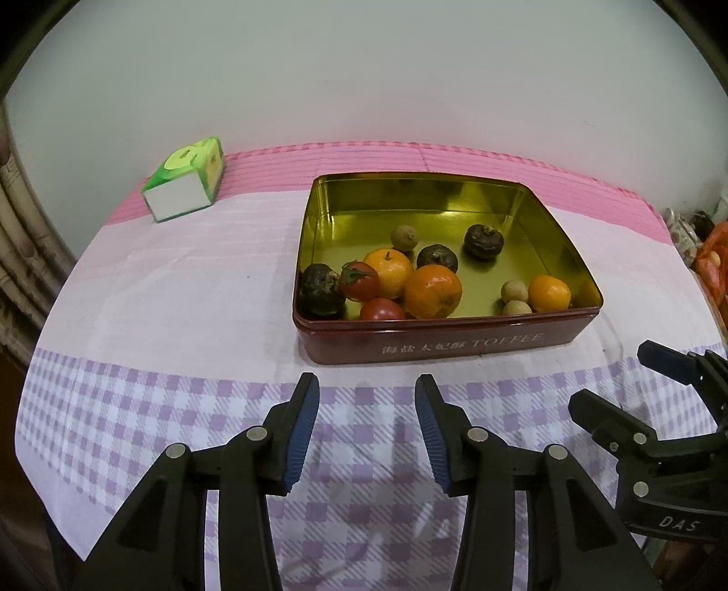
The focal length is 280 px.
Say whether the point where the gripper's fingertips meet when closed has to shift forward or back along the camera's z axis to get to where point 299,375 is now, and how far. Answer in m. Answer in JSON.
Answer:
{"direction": "forward", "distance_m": 0.057}

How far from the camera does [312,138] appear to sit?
40.8 centimetres

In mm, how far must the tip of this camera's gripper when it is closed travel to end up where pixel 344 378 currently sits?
60

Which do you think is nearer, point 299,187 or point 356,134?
point 299,187

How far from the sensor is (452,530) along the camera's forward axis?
12.4cm

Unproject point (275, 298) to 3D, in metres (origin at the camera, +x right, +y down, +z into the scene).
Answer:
(-0.074, -0.008, 0.227)

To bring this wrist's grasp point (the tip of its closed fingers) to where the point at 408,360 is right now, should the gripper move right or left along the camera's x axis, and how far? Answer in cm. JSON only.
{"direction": "right", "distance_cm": 3.2}

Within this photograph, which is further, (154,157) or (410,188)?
(154,157)

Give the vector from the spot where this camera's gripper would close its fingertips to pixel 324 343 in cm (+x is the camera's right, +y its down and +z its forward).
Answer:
(-2.4, -1.3, 3.7)

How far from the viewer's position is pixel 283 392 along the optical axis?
0.179 meters

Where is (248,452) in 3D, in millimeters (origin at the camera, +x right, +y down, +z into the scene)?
(-33, 41, 67)

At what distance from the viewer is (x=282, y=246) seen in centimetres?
26.5

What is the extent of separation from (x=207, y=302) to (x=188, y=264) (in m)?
0.068

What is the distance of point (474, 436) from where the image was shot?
0.074 metres

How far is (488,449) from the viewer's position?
0.067 metres

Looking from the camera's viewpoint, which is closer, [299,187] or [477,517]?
[477,517]

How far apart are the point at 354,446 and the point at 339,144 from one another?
0.435 m

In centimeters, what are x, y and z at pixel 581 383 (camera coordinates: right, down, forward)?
(18.1, 6.4, 17.4)

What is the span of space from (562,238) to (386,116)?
0.335 metres

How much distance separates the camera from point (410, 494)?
5.51 inches

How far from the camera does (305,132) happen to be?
40.1 cm

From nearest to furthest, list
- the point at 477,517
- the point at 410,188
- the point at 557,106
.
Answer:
1. the point at 477,517
2. the point at 410,188
3. the point at 557,106

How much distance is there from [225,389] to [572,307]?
0.977ft

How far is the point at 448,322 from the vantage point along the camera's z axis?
0.510ft

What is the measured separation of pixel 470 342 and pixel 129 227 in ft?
1.585

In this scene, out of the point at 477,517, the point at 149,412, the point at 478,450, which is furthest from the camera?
the point at 149,412
